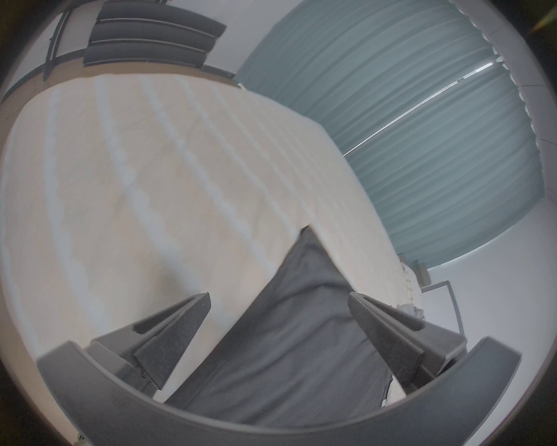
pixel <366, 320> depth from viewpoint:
2.5 inches
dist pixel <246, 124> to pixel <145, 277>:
12.5 inches
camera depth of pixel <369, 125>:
42.7 inches
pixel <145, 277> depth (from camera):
3.6 inches
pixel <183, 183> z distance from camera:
5.7 inches
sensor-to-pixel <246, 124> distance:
11.0 inches
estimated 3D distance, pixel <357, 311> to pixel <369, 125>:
62.4 inches
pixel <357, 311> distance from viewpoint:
2.9 inches
